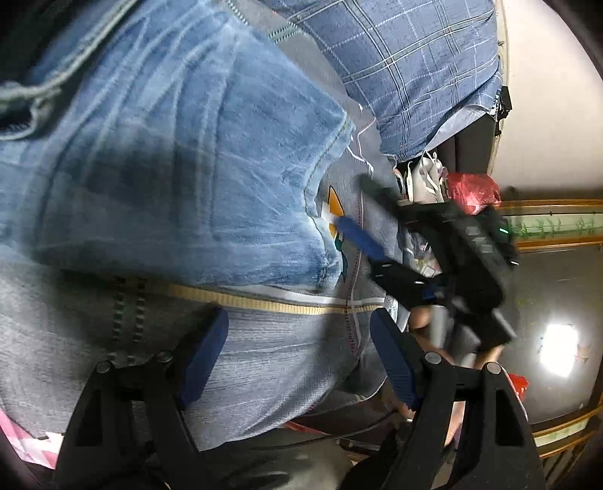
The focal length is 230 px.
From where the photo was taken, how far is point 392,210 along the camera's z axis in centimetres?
19.8

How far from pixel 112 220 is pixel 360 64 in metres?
0.461

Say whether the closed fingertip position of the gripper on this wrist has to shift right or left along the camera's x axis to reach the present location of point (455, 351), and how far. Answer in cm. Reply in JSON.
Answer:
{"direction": "right", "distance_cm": 10.8}

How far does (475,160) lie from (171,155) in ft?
3.527

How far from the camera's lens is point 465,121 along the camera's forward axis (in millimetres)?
469

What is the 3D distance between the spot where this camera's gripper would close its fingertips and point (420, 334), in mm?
106

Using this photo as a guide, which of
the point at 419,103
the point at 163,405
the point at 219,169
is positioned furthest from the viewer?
the point at 419,103

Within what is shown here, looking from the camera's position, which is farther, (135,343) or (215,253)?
(215,253)

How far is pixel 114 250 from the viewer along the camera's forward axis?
0.265 feet

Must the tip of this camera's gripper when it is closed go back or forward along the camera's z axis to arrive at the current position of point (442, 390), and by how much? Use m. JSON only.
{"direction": "back", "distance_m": 0.077}

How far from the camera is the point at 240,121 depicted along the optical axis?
0.417 feet

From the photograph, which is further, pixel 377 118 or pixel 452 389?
pixel 377 118

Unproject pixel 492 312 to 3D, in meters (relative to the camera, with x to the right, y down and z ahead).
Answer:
(0.143, 0.046, 0.124)

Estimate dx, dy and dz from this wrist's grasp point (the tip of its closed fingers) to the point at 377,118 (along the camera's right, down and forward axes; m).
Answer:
(0.182, -0.349, 0.331)

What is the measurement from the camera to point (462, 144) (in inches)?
24.61

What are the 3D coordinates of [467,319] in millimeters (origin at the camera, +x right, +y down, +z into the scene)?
(119, 48, 128)

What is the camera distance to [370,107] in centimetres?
43.1

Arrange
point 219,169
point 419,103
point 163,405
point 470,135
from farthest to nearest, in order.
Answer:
point 470,135, point 419,103, point 219,169, point 163,405

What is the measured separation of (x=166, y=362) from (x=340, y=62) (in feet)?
1.566

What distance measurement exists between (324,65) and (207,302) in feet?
1.156

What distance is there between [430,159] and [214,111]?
749mm

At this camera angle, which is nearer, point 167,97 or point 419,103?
point 167,97

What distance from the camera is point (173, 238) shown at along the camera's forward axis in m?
0.106

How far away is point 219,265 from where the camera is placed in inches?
5.04

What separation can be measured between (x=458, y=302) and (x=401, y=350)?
0.094 metres

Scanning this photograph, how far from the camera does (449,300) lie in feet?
0.471

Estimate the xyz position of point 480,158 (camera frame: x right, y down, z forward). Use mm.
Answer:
(770, -395, 706)
